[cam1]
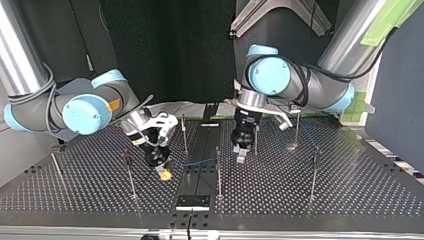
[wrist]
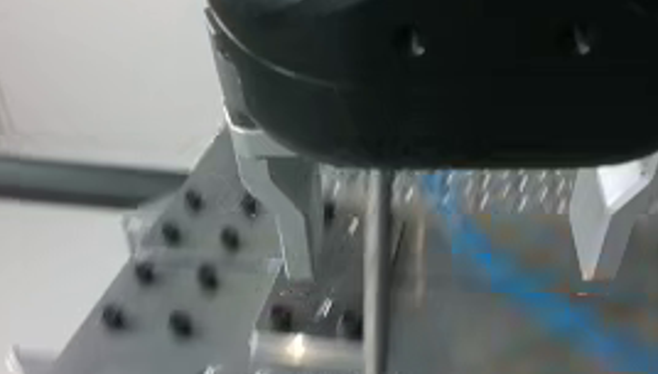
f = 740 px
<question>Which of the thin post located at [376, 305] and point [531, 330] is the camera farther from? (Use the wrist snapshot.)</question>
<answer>Point [531, 330].</answer>
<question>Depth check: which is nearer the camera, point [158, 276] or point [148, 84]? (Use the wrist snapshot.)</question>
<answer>It looks like point [158, 276] is nearer.</answer>
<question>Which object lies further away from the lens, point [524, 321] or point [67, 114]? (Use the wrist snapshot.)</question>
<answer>I'd go with point [67, 114].</answer>
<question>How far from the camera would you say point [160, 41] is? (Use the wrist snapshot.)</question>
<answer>Roughly 168.3 cm from the viewpoint.</answer>
